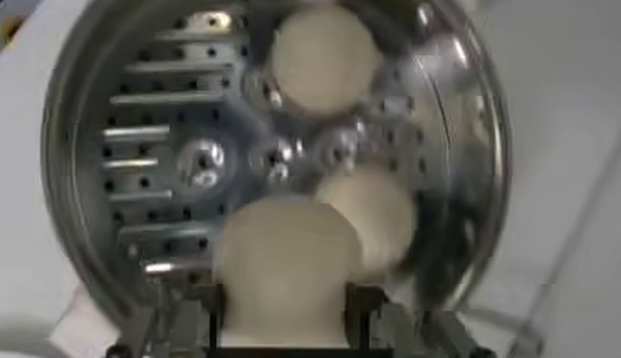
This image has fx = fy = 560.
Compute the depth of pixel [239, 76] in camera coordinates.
about 40.4 cm
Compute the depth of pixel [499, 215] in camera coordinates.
about 36.8 cm
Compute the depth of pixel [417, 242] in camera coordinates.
about 40.6 cm
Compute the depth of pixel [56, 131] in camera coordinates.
about 30.9 cm
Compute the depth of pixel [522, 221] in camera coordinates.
about 61.9 cm
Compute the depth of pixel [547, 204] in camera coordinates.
about 62.9 cm
